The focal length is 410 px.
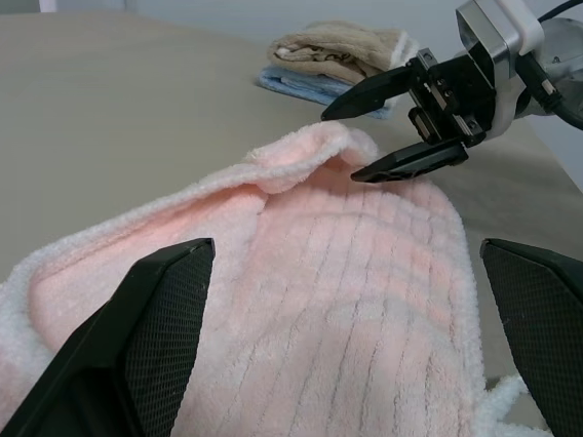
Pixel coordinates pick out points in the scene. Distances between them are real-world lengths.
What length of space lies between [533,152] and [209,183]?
399 millimetres

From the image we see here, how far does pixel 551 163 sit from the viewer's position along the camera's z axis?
0.424 m

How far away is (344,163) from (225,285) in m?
0.138

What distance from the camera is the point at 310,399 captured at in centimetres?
13.7

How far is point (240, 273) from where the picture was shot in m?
0.191

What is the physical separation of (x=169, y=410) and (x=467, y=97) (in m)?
0.250

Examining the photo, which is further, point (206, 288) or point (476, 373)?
point (476, 373)

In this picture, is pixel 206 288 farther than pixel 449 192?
No

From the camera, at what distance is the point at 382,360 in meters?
0.152

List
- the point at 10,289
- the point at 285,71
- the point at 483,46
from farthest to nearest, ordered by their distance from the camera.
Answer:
1. the point at 285,71
2. the point at 483,46
3. the point at 10,289

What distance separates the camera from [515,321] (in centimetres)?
8.7

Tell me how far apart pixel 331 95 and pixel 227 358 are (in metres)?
0.381

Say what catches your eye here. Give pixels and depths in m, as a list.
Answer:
- towel (336, 280): 0.193 m

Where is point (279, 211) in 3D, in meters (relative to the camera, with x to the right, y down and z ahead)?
(-0.007, -0.004, 0.240)

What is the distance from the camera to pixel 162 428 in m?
0.072

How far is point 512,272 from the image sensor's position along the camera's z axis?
0.291 ft

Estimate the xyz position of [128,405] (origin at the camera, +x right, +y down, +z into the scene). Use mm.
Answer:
(-25, 29, 62)

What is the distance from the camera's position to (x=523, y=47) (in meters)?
0.206
